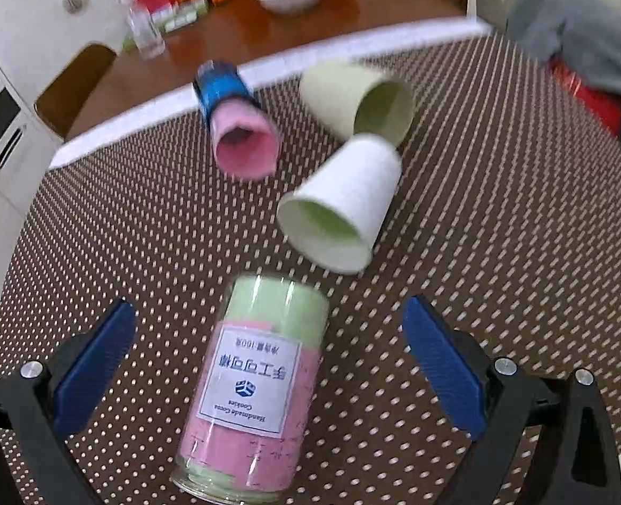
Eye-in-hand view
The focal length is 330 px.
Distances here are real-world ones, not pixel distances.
- the point at x=18, y=99 / the point at x=230, y=488 distance: 169.1 cm
- depth at the point at x=18, y=99: 92.3 cm
- range to the point at x=296, y=79: 40.1 cm
- lens-to-point at x=461, y=49 distance: 37.1 cm
- the point at x=0, y=337 distance to camera: 27.1 cm
- distance between the point at x=164, y=463 and the point at x=296, y=79: 45.6 cm
- distance from camera to the point at x=116, y=265: 29.7 cm
